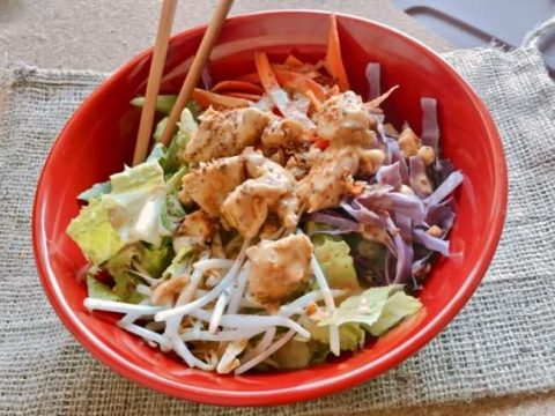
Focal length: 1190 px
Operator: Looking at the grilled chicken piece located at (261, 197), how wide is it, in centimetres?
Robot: Roughly 3 cm.
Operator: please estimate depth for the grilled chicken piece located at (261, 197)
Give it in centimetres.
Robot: That's 44 cm.
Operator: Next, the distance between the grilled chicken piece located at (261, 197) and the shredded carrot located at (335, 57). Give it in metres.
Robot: They're about 0.09 m apart.
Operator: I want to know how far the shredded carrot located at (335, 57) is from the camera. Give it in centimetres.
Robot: 50 cm from the camera.
